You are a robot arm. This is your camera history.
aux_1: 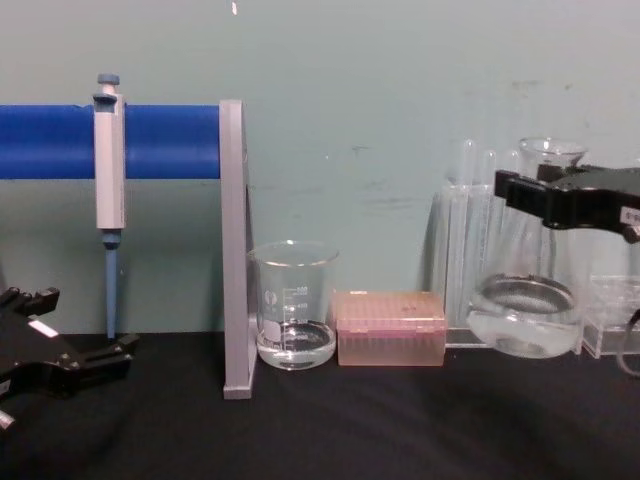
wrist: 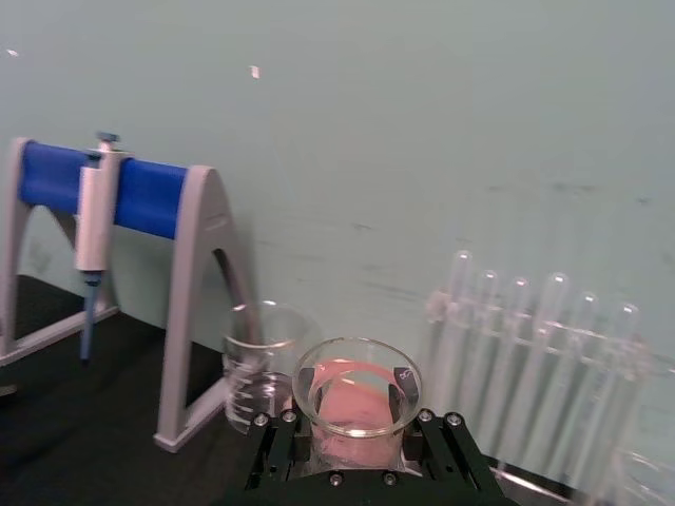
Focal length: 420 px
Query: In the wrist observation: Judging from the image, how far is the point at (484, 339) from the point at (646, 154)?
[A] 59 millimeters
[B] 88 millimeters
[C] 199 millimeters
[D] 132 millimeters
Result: [C] 199 millimeters
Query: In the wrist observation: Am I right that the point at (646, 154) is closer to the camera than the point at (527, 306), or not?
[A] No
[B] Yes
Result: [B] Yes
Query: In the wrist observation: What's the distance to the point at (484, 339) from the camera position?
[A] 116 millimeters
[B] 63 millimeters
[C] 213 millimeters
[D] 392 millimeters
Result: [D] 392 millimeters
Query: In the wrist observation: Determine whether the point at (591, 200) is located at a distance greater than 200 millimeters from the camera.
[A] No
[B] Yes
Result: [B] Yes
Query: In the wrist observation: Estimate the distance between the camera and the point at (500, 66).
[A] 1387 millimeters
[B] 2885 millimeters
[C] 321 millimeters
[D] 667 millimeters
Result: [C] 321 millimeters
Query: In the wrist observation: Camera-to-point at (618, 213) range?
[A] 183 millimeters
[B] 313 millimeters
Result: [B] 313 millimeters
